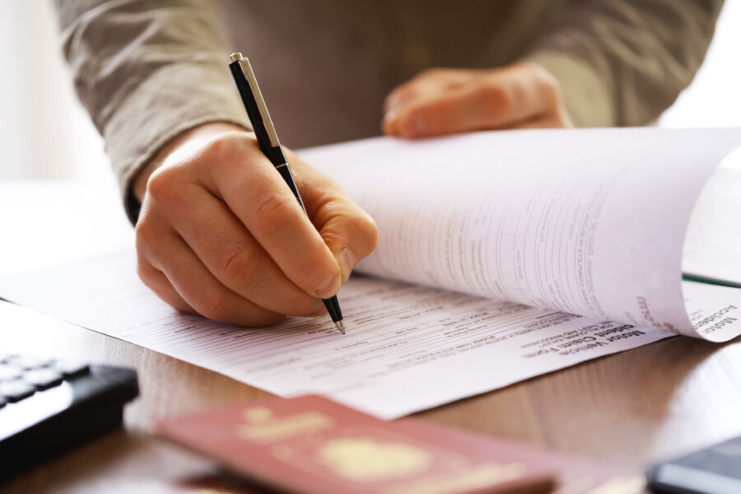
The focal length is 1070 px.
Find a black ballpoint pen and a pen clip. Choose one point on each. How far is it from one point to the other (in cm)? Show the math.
Black ballpoint pen: pixel (271, 142), depth ~ 44.2 cm
Pen clip: pixel (259, 100), depth ~ 44.3 cm
Difference across the image ~ 1.8 cm
Depth difference = 44.3 - 44.2 = 0.1 cm
Straight-line distance = sqrt(difference across the image**2 + depth difference**2) = sqrt(1.8**2 + 0.1**2) = 1.8 cm
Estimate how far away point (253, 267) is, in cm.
42.6
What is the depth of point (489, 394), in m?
0.367
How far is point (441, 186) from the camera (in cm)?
49.9
